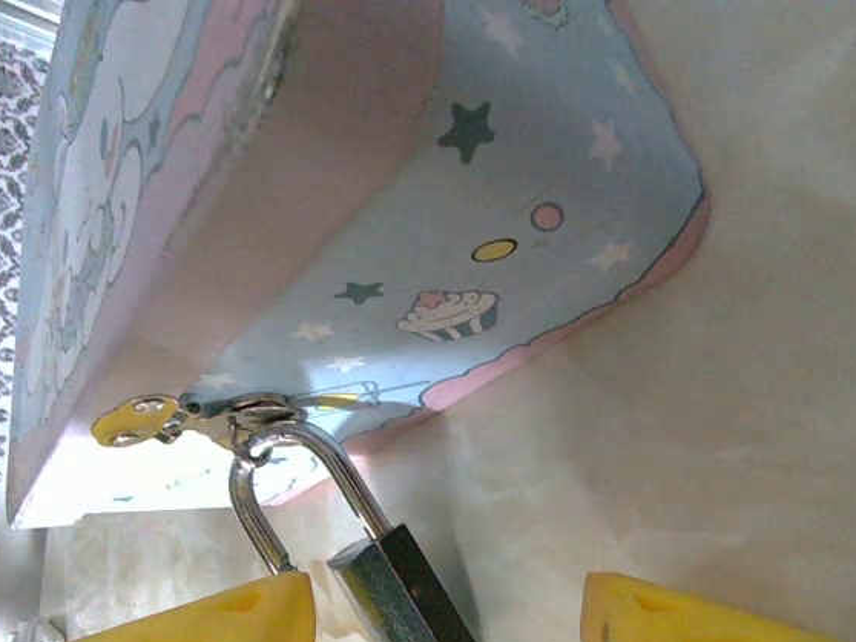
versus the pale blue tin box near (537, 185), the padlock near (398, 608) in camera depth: farther
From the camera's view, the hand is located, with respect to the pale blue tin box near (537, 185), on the left.
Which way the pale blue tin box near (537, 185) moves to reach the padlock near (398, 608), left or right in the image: left.
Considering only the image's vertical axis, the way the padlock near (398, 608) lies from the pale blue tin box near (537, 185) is down.
